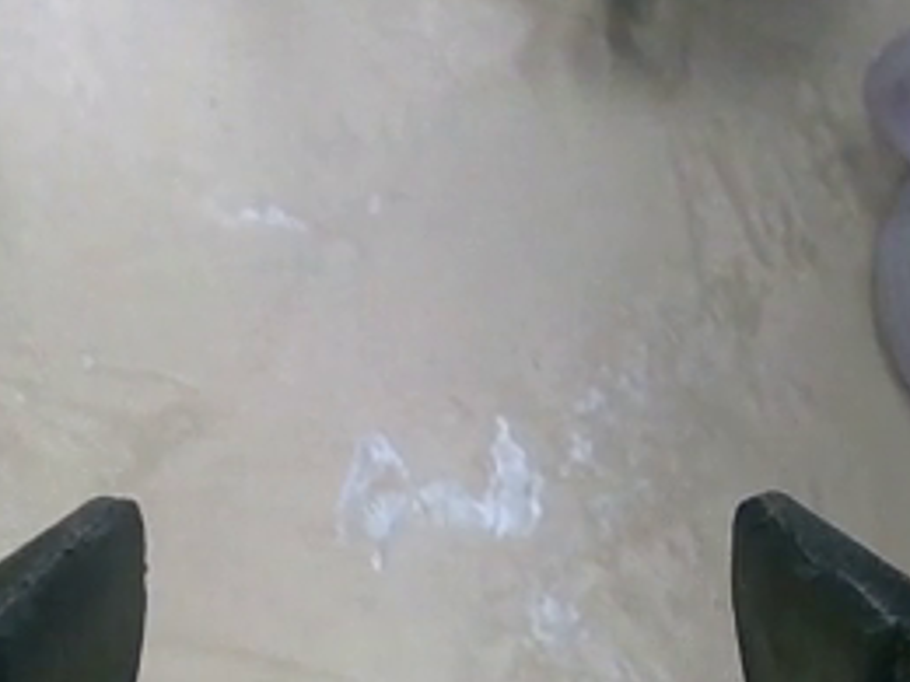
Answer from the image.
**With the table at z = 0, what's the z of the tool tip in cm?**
23.2 centimetres

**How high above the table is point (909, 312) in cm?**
1.8 centimetres

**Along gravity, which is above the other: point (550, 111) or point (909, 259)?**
point (909, 259)

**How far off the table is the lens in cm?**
37.9 centimetres

